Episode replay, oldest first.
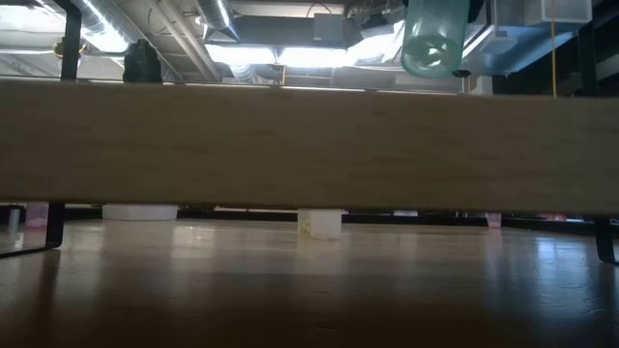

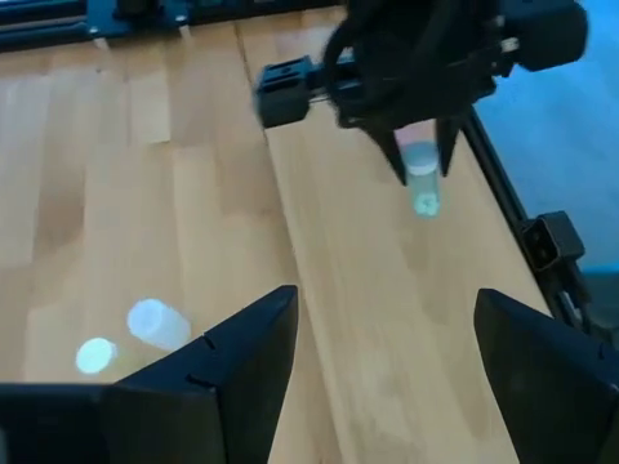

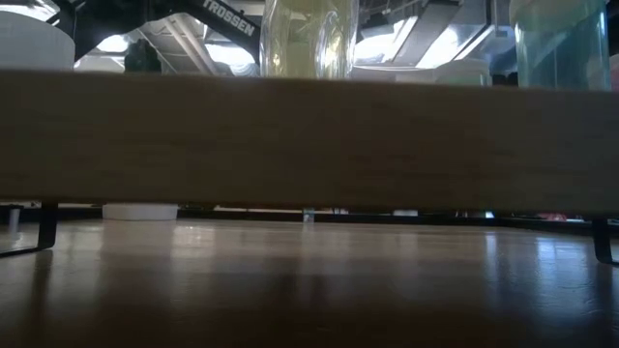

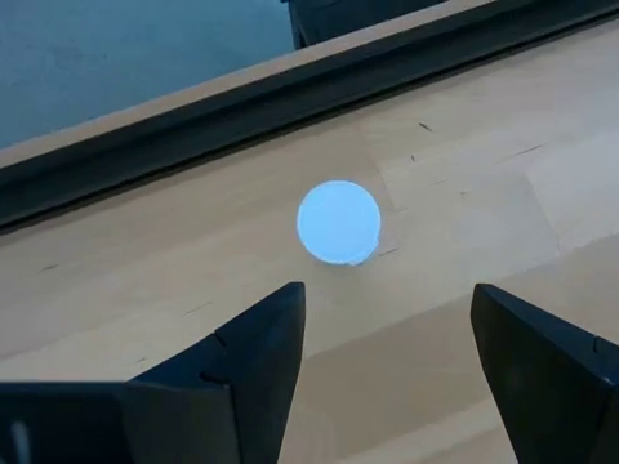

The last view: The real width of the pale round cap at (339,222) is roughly 2.6 centimeters.
